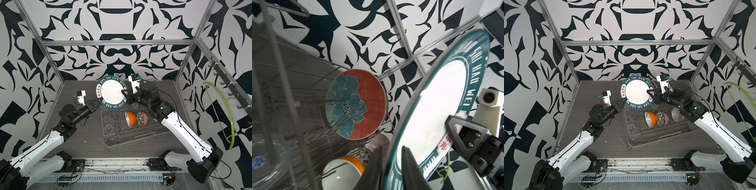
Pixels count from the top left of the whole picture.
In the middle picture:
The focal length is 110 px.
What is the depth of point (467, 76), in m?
0.16
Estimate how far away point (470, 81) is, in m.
0.17
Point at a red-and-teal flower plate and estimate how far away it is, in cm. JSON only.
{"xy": [355, 104], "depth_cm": 37.7}
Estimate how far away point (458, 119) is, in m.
0.20
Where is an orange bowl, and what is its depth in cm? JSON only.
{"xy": [340, 175], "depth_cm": 28.9}
